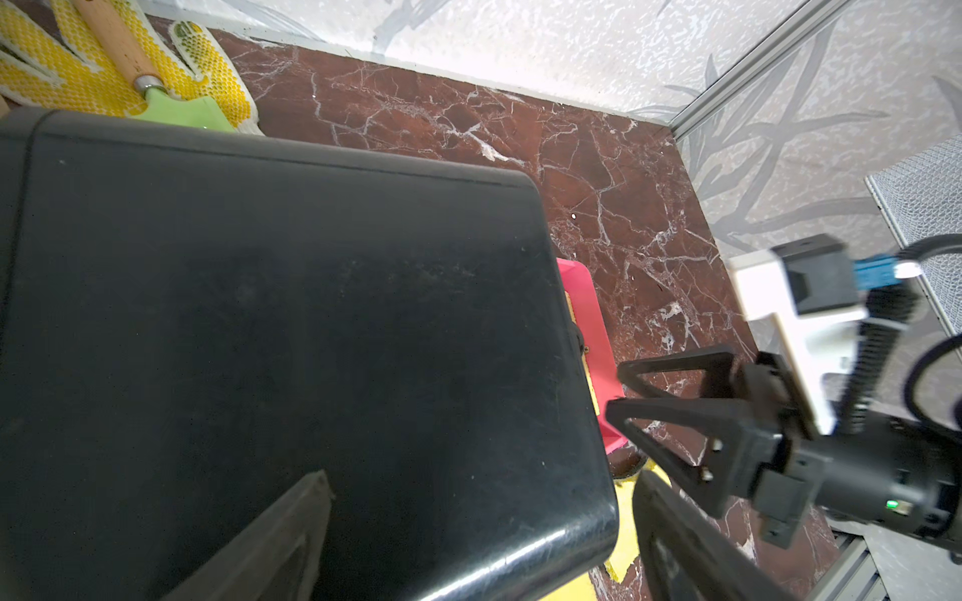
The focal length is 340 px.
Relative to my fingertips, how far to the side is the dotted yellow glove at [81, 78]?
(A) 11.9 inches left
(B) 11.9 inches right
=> A
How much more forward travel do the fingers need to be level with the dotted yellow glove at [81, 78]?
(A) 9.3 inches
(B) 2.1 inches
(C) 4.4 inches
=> A
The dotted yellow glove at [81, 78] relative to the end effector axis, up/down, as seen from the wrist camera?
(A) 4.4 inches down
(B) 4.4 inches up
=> B
